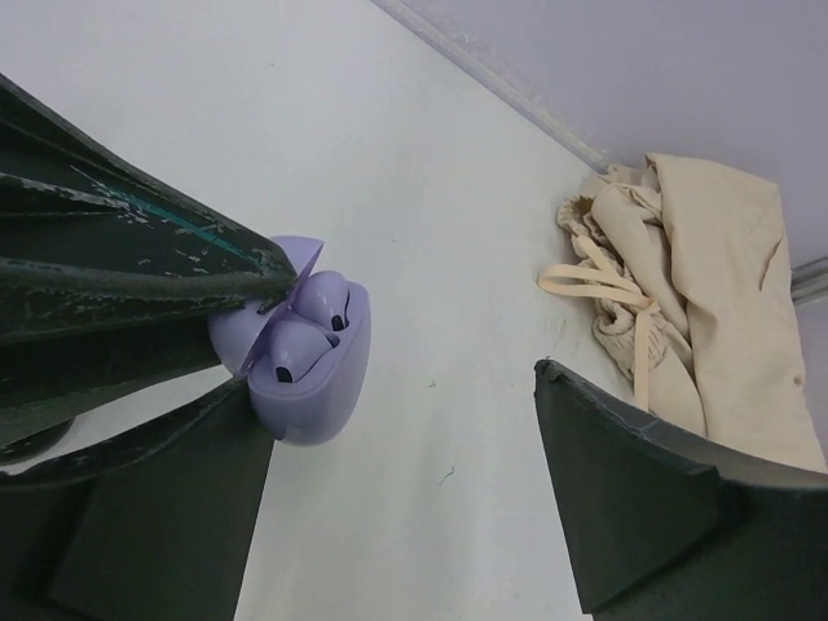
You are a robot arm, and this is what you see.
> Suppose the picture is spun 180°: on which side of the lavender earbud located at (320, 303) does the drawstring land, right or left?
left
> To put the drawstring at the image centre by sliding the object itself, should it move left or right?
left
